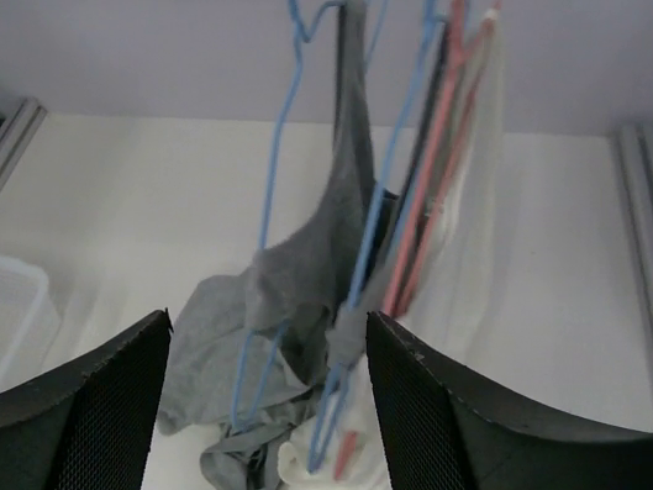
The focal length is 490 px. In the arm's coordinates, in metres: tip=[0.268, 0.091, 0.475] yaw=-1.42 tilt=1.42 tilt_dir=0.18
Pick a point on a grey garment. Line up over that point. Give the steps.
Grey garment: pixel (305, 270)
Where the gripper would land: (345, 481)
Offset right in the image ≈ -0.002 m
Offset up in the image ≈ 0.098 m
Image right, in the arm's axes = (cos(yaw), sin(yaw)) = (cos(-1.42), sin(-1.42)) = (0.150, -0.989)
Image up, in the arm's axes = (-sin(yaw), cos(yaw)) = (0.989, 0.150)
Move = offset right × image right + offset up × image up = -0.002 × (0.150, -0.989) + 0.098 × (0.989, 0.150) = (0.097, 0.017) m
New position = tip + move = (0.268, 0.091) + (0.097, 0.017) = (0.365, 0.108) m
Length of the move = √(0.097² + 0.017²) = 0.098 m
Lined up already (within 0.02 m)? 0.098 ≥ 0.02, so no
